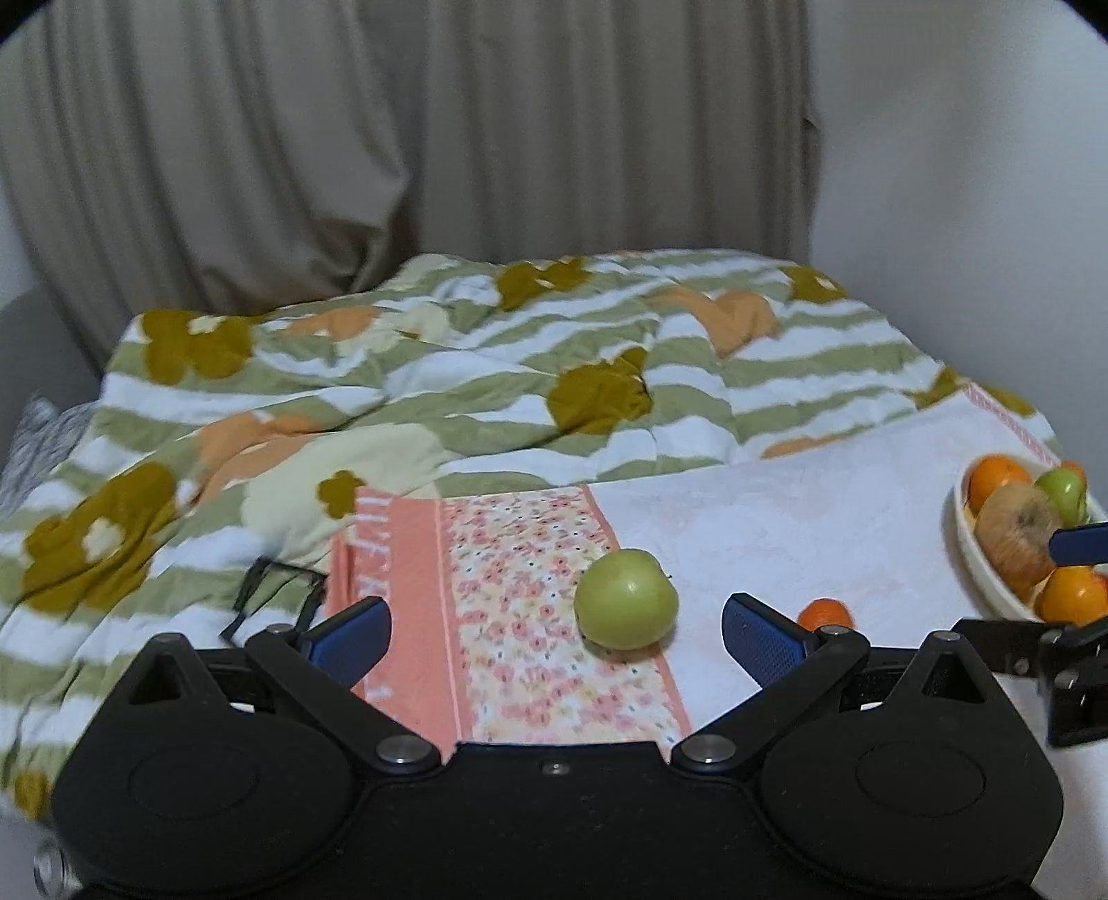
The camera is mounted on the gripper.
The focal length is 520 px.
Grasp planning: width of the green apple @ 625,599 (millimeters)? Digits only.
55
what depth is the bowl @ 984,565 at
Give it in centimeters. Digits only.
25.0
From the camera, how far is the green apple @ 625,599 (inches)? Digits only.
10.1
